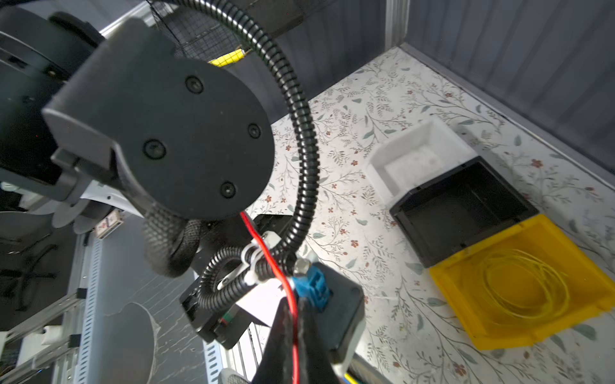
Prompt: Need the closer of the point at x=463, y=66 and the point at x=175, y=19 to the camera. Tell me briefly.
Response: Pretty sure it's the point at x=175, y=19.

Prompt: How much distance separates the camera from the point at x=299, y=42 (inches)? Tell me briefly.
Response: The point at x=299, y=42 sits about 24.5 inches away.

Prompt: How far off is the point at x=463, y=66 from the point at x=231, y=335 (inches)? Tell me briefly.
Response: Roughly 30.1 inches.

Prompt: Is the point at x=69, y=342 out past 50 inches from the camera?
Response: no

Prompt: i need the depth for the point at x=89, y=276
Give it in inches. Tell me briefly.
Response: Around 27.2 inches.

